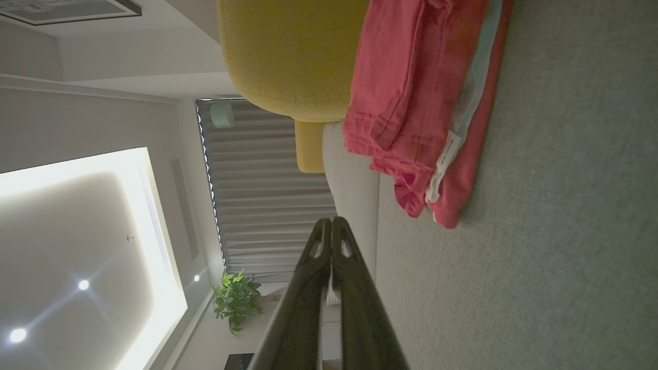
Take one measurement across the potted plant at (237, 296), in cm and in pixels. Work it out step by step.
Actual size ≈ 67.8 cm
Endpoints: (216, 314), (255, 282)
Size in the image = √((255 − 216)² + (314 − 282)²) = 50 px
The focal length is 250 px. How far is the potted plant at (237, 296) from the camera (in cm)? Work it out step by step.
Depth = focal length × actual size / size in the image = 250 × 67.8 / 50 = 339.0 cm
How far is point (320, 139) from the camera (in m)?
2.90
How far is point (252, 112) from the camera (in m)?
3.66
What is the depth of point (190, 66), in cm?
167.6
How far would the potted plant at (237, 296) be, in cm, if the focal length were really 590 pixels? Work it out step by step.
Depth = focal length × actual size / size in the image = 590 × 67.8 / 50 = 800.0 cm
